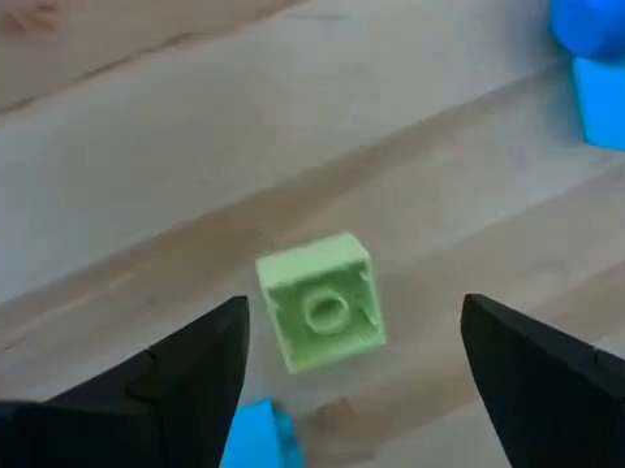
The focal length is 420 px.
Question: i need the depth for the point at <387, 251>
I need it in cm. No need to be exact. Answer in a sentence.
Answer: The point at <387, 251> appears at a camera distance of 15 cm.

Question: Pick the farther one: the point at <578, 442> or the point at <431, 438>. Answer in a sentence.
Answer: Looking at the point at <578, 442> and the point at <431, 438>, the one further back is the point at <431, 438>.

Question: what depth is the point at <436, 395> at
I need it in cm. No need to be exact. Answer in a sentence.
Answer: In this image, the depth of the point at <436, 395> is roughly 18 cm.

Question: Camera-to-point at <267, 442> range in cm? No need to be exact. Answer in a sentence.
Answer: The photo places the point at <267, 442> at a depth of 14 cm.

